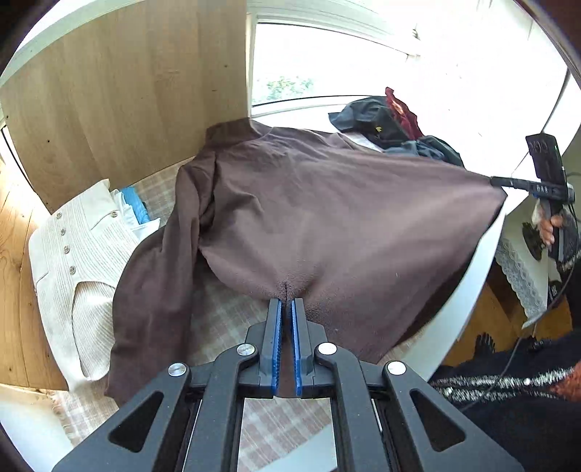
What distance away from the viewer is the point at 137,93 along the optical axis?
294 millimetres

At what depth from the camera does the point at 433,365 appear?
0.935 ft

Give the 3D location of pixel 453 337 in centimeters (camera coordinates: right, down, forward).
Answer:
(31.2, 17.3, 30.9)

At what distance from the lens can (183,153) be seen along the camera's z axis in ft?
1.56

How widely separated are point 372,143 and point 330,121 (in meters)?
0.14

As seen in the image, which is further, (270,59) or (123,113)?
(270,59)

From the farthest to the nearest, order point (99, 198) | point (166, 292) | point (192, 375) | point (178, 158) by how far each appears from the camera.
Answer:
point (178, 158), point (99, 198), point (166, 292), point (192, 375)

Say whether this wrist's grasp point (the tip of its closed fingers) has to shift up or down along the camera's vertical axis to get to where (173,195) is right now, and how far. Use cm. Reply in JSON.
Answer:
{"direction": "up", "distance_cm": 13.4}

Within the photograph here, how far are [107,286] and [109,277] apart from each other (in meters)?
0.01

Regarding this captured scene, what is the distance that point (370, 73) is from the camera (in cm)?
75.9

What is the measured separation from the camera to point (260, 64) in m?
0.52

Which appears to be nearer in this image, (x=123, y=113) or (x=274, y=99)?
(x=123, y=113)

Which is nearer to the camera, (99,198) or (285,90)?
(99,198)

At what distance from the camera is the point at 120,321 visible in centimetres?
18.6

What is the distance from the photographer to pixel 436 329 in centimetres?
31.8

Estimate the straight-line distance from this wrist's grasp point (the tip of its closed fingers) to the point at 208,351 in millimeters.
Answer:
162

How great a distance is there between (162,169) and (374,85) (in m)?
1.01

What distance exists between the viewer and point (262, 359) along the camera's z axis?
2.95 inches

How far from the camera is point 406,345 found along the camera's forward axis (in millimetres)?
299

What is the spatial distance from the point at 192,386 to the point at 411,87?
1458 millimetres

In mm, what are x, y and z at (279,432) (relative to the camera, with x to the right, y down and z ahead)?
(-9, 214, 190)

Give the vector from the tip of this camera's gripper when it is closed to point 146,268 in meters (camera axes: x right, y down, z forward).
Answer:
(-0.171, -0.008, 0.100)

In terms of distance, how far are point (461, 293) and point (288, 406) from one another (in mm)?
404

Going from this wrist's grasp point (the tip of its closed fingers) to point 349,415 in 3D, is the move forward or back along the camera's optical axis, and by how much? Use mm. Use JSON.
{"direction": "back", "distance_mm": 87}

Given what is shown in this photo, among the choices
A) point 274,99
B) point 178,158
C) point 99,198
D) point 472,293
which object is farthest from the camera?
point 274,99

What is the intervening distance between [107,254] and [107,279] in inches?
1.44

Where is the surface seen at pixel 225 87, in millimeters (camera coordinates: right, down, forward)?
(-145, -368, 411)
